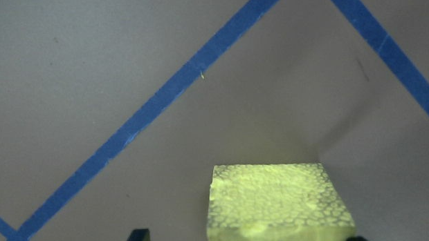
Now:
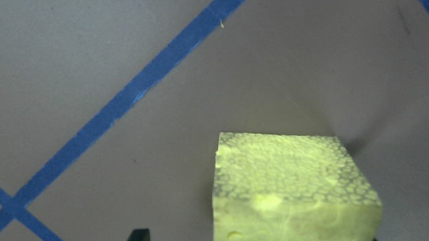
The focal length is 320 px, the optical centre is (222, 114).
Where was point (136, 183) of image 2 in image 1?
[130, 216]
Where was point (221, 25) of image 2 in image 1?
[202, 76]
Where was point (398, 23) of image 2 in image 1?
[358, 72]
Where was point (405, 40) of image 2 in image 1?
[365, 86]
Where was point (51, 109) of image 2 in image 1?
[51, 151]
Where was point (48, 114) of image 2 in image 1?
[48, 155]
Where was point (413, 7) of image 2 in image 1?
[370, 58]
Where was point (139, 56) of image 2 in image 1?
[129, 103]
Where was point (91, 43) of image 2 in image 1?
[86, 93]
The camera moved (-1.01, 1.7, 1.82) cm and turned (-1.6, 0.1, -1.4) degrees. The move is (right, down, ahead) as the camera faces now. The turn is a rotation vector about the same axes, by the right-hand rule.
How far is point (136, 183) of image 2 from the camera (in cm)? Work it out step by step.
Same point in image 1: (130, 216)
Lens distortion: small
Without the rotation = (130, 216) rotated by (1.6, -0.1, 1.4) degrees = (128, 204)
Parallax in y = 204 - 183 = 21 px
Pixels from centre = 204 - 114 = 90 px
Depth = (focal length * move down - pixels from centre * move ahead) / parallax = (320 * 1.7 - 90 * 1.82) / 21 = (544 - 163.8) / 21 = 380.2 / 21 = 18.1 cm
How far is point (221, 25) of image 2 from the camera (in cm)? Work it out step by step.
Same point in image 1: (202, 76)
Lens distortion: small
Without the rotation = (202, 76) rotated by (1.6, -0.1, 1.4) degrees = (202, 66)
Parallax in y = 66 - 25 = 41 px
Pixels from centre = 66 - 114 = -48 px
Depth = (focal length * move down - pixels from centre * move ahead) / parallax = (320 * 1.7 - (-48) * 1.82) / 41 = (544 - (-87.36)) / 41 = 631.36 / 41 = 15.4 cm
